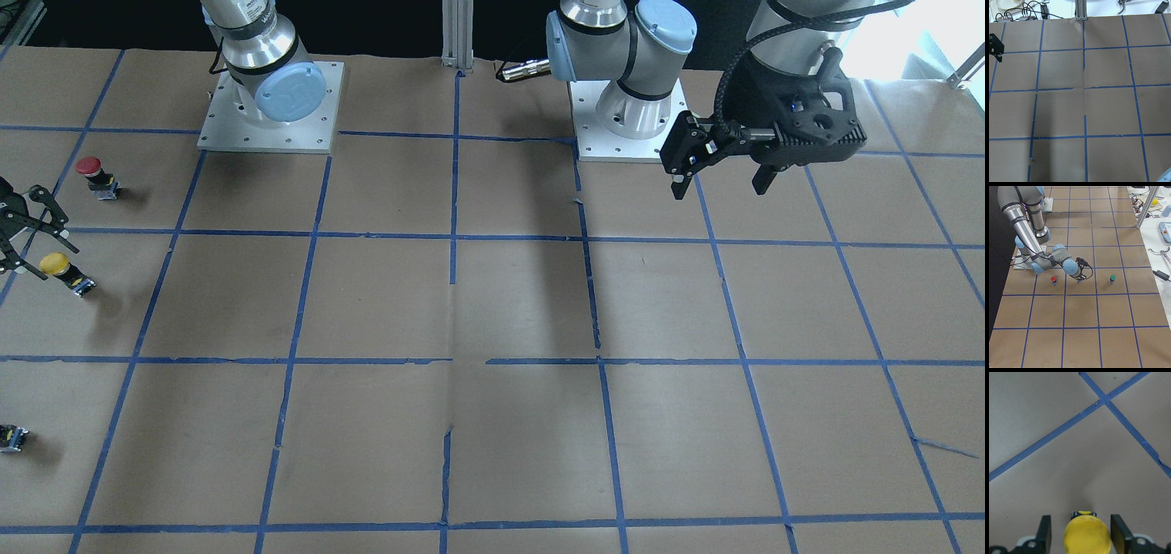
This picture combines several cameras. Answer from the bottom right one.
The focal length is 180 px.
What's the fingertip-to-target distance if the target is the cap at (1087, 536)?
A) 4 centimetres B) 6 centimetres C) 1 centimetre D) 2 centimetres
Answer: D
